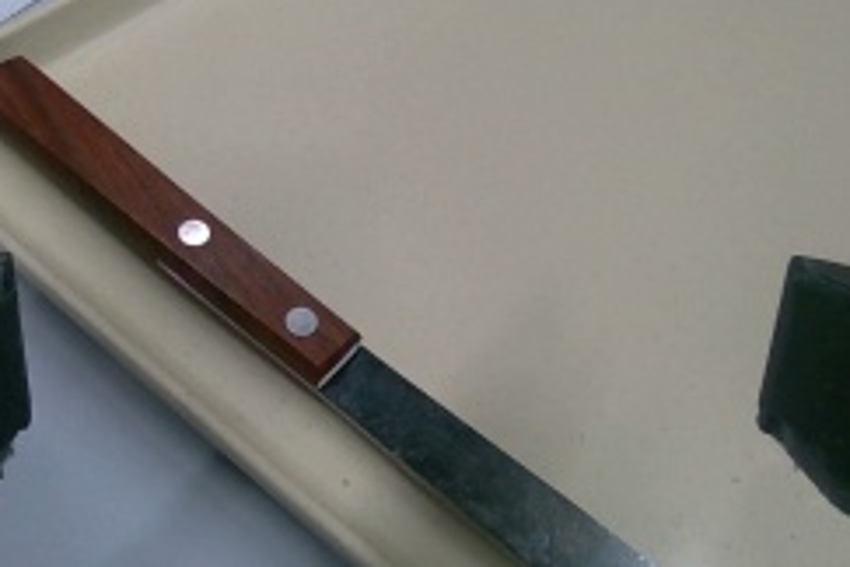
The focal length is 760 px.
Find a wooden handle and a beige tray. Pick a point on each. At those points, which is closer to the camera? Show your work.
Wooden handle: pixel (173, 232), depth ≈ 14.6 cm
Beige tray: pixel (578, 68), depth ≈ 21.2 cm
Depths: 14.6 < 21.2
Answer: wooden handle
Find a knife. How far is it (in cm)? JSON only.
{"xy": [585, 565], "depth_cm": 12.6}
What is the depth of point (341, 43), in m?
0.202
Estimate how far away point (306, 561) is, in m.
0.128
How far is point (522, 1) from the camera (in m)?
0.226
